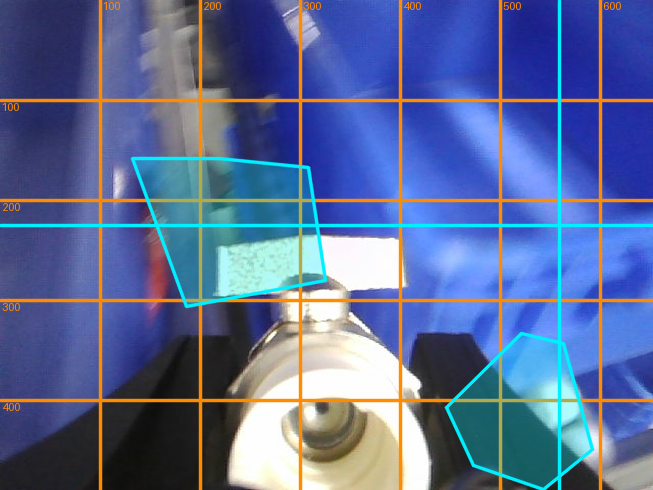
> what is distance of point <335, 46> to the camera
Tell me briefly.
Maybe 577 millimetres.
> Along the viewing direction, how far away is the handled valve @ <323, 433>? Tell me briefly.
The depth is 107 millimetres.
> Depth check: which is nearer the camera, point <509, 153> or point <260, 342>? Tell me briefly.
Going with point <260, 342>.
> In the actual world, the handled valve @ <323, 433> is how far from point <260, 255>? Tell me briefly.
That's roughly 40 millimetres.
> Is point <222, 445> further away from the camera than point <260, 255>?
No.
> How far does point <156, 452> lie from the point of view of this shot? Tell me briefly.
Depth: 78 millimetres.
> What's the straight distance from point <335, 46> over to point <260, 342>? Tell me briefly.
My estimate is 519 millimetres.
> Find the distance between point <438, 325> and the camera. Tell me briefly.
Roughly 240 millimetres from the viewpoint.
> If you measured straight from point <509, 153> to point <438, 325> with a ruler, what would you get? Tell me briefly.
I'd say 370 millimetres.
